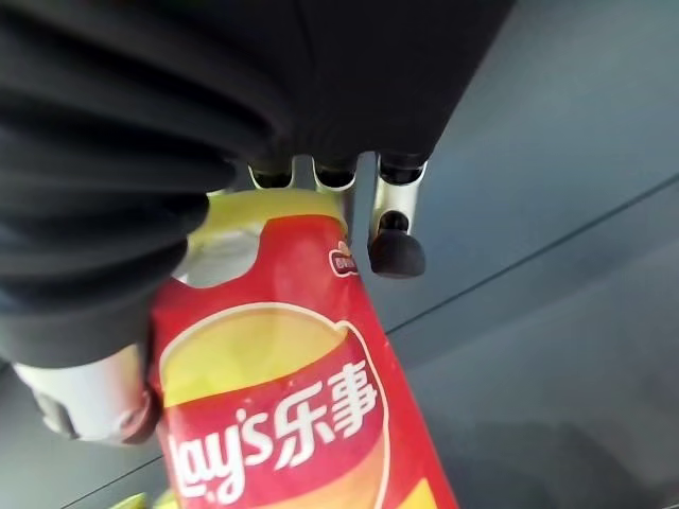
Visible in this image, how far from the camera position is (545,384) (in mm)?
292

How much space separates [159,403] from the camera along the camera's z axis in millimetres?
84

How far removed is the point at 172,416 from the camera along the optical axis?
0.079 meters

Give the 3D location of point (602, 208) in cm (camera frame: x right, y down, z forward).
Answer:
(21.8, -5.0, 26.2)

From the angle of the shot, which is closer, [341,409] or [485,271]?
[341,409]

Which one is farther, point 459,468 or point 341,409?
point 459,468

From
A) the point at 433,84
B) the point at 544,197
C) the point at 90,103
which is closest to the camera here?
the point at 90,103

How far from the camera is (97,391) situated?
75mm

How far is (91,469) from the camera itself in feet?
2.027

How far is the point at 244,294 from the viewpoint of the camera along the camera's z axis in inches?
3.33

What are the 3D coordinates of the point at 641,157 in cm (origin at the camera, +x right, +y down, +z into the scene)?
(23.7, -8.5, 24.7)

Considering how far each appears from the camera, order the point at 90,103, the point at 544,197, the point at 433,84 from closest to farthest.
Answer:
the point at 90,103 < the point at 433,84 < the point at 544,197

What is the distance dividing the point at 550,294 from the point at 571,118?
141 mm

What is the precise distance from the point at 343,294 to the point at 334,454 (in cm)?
3.9

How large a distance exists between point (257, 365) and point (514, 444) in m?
0.328

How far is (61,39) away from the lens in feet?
0.122

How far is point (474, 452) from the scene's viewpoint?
1.066ft

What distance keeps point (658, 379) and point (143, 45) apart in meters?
0.372

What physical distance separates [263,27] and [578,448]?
37.7cm

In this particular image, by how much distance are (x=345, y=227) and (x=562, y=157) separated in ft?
0.838

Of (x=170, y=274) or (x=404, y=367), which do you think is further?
(x=404, y=367)

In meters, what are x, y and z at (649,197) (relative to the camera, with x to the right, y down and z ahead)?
(0.244, -0.056, 0.248)

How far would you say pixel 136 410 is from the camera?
3.24 inches
